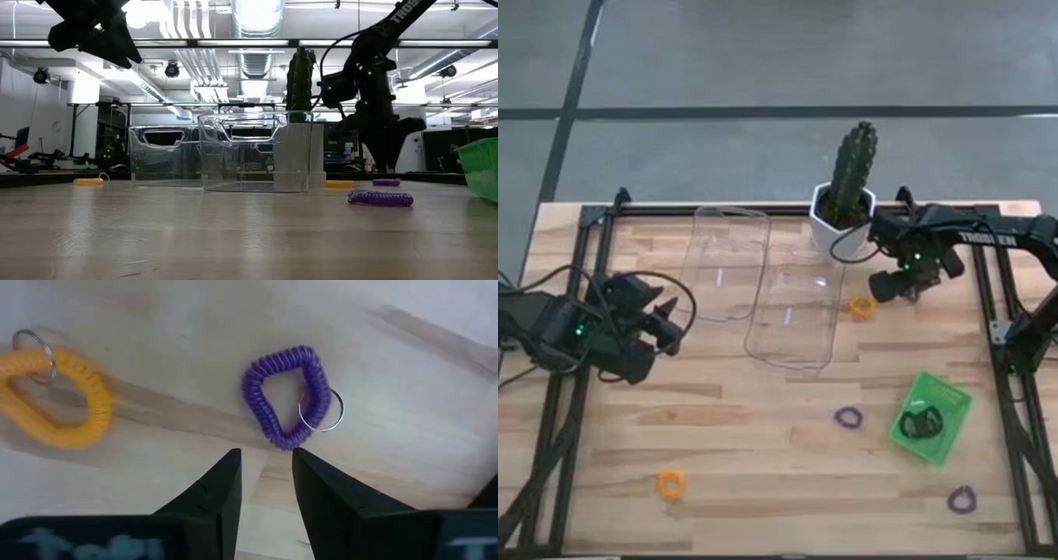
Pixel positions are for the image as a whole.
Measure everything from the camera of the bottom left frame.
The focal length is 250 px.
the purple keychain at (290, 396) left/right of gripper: Right.
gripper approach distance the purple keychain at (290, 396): 3.6 centimetres.
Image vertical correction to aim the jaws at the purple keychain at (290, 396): Up.
